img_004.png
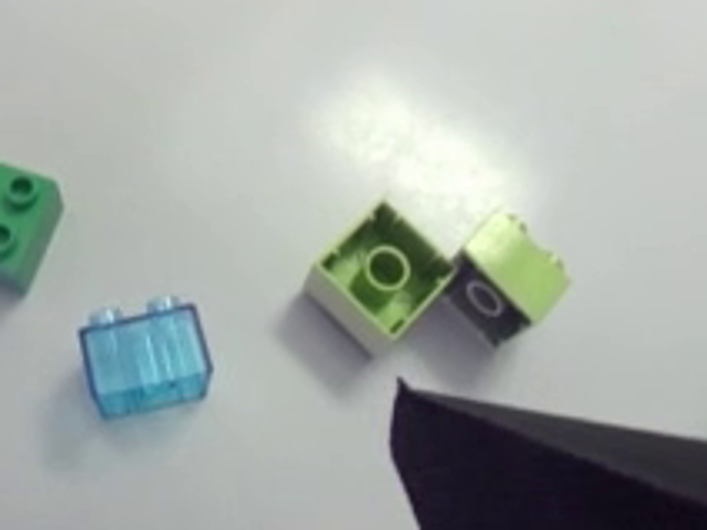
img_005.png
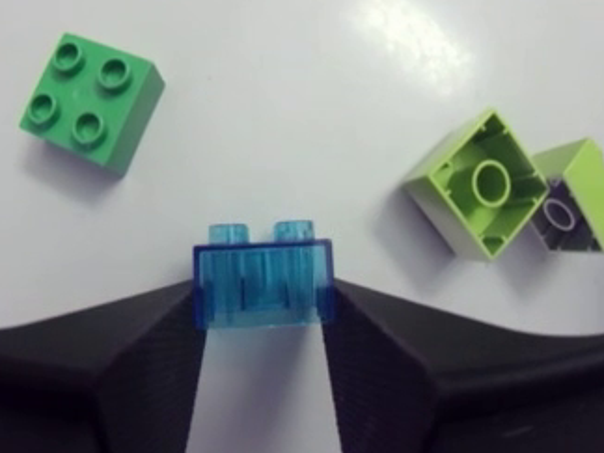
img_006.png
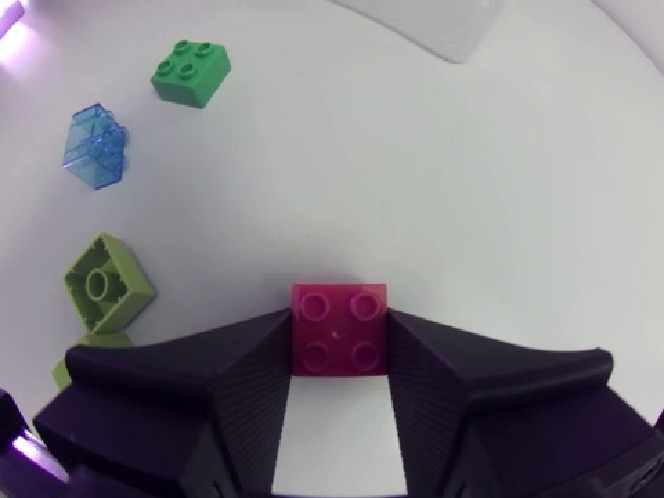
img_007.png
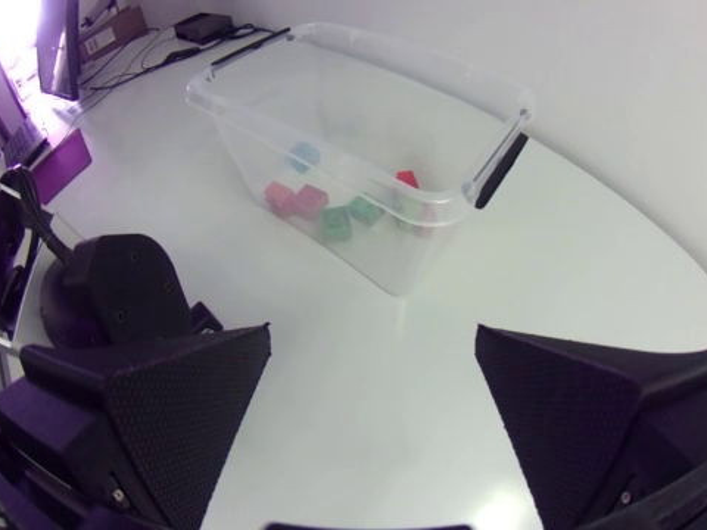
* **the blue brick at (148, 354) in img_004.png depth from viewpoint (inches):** 7.3
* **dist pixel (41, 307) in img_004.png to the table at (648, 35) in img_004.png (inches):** 10.7
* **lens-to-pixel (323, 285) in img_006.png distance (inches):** 4.0
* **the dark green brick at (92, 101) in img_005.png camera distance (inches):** 4.0
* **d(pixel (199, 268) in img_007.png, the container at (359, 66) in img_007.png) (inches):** 11.6
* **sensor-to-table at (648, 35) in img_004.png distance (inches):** 12.2
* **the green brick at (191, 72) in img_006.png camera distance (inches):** 5.0
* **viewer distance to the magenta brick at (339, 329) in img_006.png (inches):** 3.9
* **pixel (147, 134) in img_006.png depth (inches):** 5.6
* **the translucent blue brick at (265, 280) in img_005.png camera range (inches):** 3.7
